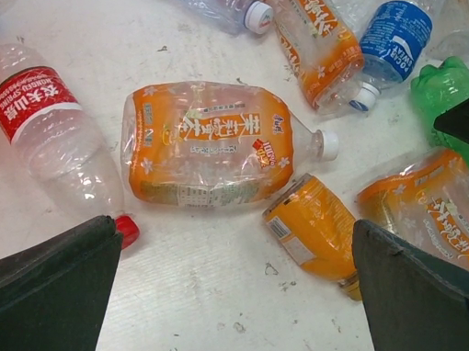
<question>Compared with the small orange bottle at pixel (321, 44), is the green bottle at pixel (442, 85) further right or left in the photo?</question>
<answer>right</answer>
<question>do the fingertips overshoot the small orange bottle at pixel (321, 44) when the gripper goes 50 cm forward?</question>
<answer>yes</answer>
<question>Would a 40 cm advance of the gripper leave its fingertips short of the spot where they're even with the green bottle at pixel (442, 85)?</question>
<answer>no</answer>
